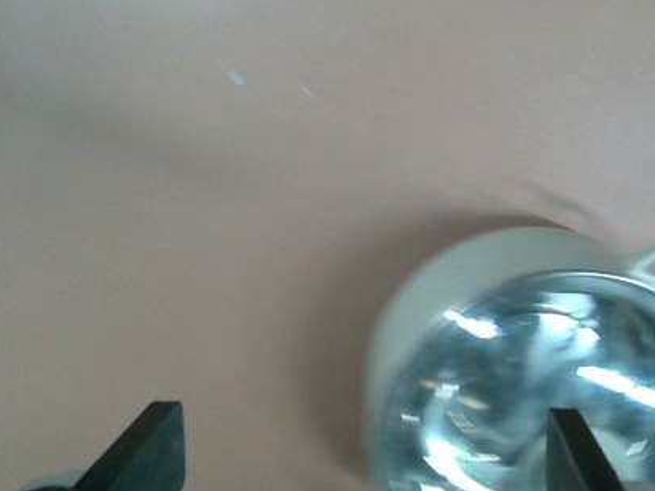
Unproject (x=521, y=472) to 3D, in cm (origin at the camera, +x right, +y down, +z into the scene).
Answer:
(13.5, 15.8, 42.4)

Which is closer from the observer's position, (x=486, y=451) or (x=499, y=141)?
(x=486, y=451)

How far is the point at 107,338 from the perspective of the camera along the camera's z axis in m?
0.54

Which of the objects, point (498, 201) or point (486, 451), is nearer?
point (486, 451)

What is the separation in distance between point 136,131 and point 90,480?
0.41 m

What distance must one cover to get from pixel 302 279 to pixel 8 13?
0.30 meters

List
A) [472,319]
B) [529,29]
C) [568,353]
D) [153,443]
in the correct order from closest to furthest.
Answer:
[153,443] < [472,319] < [568,353] < [529,29]

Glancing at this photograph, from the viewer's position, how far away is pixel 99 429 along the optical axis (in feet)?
1.82

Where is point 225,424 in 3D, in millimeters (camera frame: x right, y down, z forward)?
(-84, 150, 543)

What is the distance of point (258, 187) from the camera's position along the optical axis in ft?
1.62

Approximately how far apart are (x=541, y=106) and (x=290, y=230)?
21.9cm

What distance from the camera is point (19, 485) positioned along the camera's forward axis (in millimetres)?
574

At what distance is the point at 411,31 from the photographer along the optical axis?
0.46 meters

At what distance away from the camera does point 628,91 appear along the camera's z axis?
17.56 inches

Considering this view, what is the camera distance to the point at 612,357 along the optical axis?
406mm

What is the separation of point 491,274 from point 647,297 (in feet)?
0.31

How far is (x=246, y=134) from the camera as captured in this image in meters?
0.49

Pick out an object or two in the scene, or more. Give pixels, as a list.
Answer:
- glass lid [631, 351]
